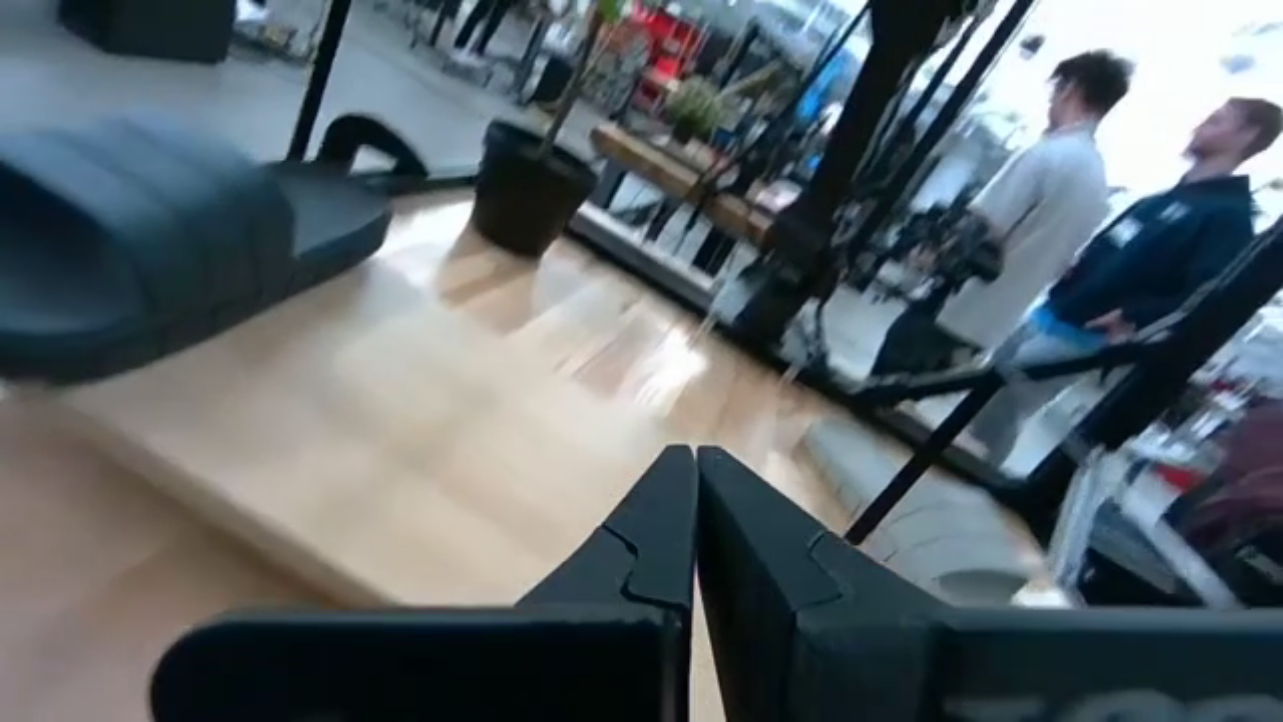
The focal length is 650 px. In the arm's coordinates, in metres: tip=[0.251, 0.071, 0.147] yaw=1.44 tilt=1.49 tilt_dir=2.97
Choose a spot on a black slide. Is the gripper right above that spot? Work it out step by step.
Black slide: at (167, 237)
Spot straight below the gripper: below the image
Error right in the image ≈ -0.165 m
Error up in the image ≈ 0.134 m
Image right, in the arm's axes = (cos(yaw), sin(yaw)) = (cos(1.44), sin(1.44)) = (0.130, 0.991)
Image up, in the arm's axes = (-sin(yaw), cos(yaw)) = (-0.991, 0.130)
Move = error right · image right + error up · image up = -0.165 · (0.130, 0.991) + 0.134 · (-0.991, 0.130) = (-0.154, -0.146) m
Target = tip + move = (0.251, 0.071) + (-0.154, -0.146) = (0.097, -0.075) m
Distance to move = √((-0.154)² + (-0.146)²) = 0.212 m
Lined up (within 0.02 m)? 0.212 ≥ 0.02, so no
